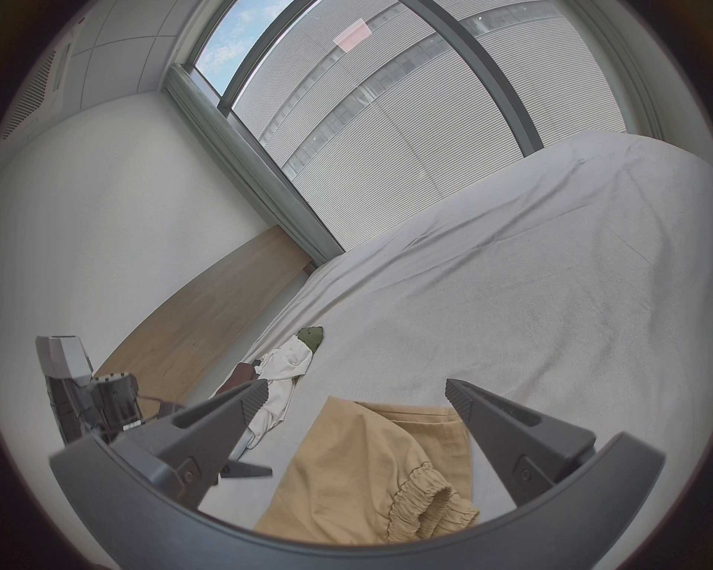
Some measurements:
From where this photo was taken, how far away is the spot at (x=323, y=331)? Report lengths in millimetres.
Roughly 549 millimetres from the viewpoint.
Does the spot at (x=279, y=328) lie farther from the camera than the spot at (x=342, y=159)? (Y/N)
N
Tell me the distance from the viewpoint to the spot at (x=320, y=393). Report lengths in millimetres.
About 342 millimetres from the camera.
